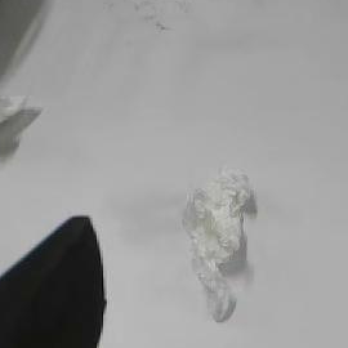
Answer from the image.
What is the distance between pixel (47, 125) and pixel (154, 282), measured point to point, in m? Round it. 0.14 m.
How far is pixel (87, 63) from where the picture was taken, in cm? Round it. 45 cm.
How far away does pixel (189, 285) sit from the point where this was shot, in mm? 349 mm.
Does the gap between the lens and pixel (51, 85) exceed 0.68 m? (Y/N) N.
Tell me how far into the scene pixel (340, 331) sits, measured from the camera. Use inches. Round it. 13 in.
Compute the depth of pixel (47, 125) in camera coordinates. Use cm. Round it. 42 cm.
